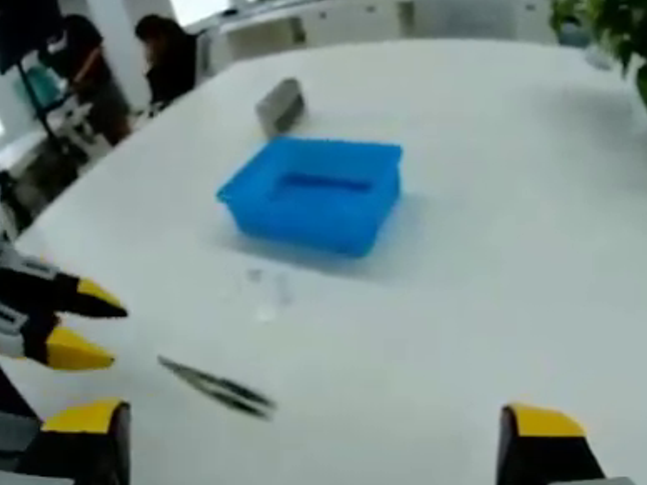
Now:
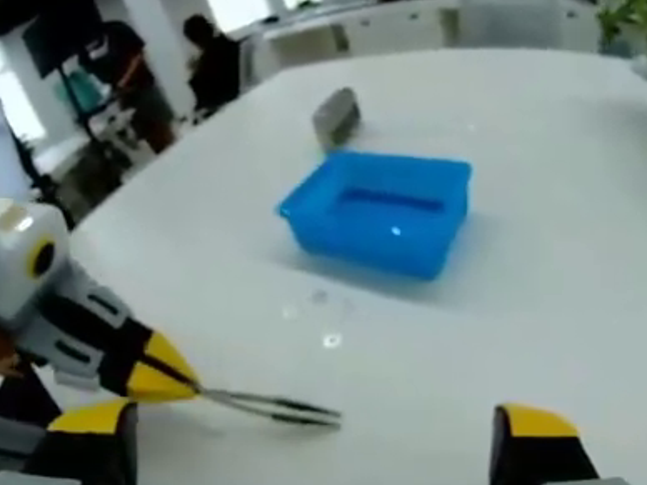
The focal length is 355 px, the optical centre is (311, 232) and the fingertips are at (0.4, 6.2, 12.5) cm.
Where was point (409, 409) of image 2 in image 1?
[341, 381]
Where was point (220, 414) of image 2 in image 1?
[161, 389]
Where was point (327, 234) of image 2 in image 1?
[266, 217]
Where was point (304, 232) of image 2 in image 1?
[243, 216]
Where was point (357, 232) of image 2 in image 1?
[294, 214]
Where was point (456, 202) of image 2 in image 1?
[387, 183]
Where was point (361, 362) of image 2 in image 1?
[294, 337]
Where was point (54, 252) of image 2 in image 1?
out of view
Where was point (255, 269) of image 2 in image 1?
[196, 252]
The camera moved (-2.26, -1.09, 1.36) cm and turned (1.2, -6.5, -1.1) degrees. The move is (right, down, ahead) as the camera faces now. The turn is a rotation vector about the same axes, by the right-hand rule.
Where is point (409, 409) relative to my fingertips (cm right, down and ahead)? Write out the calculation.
Same point in image 1: (341, 381)
Lens distortion: too large to triangulate
Depth by eye ≈ 21.6 cm
Right of the camera ≈ 6.8 cm
Down from the camera ≈ 12.1 cm
From the fingertips = (right, down, depth) − fingertips = (6.8, 12.1, 21.6) − (0.4, 6.2, 12.5) = (6.4, 5.9, 9.1) cm
Between the fingers? no
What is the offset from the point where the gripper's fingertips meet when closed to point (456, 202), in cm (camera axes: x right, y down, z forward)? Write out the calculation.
Same point in image 1: (387, 183)
Lens distortion: too large to triangulate
Depth by eye ≈ 28.7 cm
Right of the camera ≈ 12.5 cm
Down from the camera ≈ -2.6 cm
From the fingertips = (right, down, depth) − fingertips = (12.5, -2.6, 28.7) − (0.4, 6.2, 12.5) = (12.1, -8.8, 16.2) cm
Between the fingers? no
